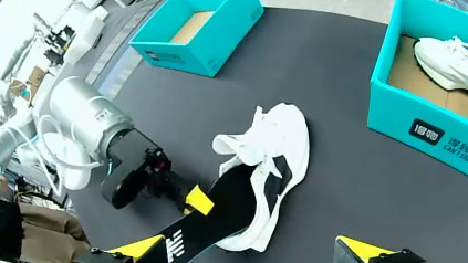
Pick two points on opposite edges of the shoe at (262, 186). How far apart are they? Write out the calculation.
Real size ≈ 25.2 cm
Opposite edges: (259, 107), (265, 247)
Size in pixels = √((265 − 259)² + (247 − 107)²) = 140 px
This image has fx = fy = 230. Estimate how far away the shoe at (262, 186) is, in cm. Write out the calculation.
Depth = focal length × real size ÷ size in pixels = 230 × 25.2 ÷ 140 = 41.4 cm
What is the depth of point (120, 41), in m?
1.13
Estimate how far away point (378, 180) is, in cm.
36.9
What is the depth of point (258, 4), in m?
0.62
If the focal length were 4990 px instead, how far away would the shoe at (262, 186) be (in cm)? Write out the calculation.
Depth = focal length × real size ÷ size in pixels = 4990 × 25.2 ÷ 140 = 898.2 cm
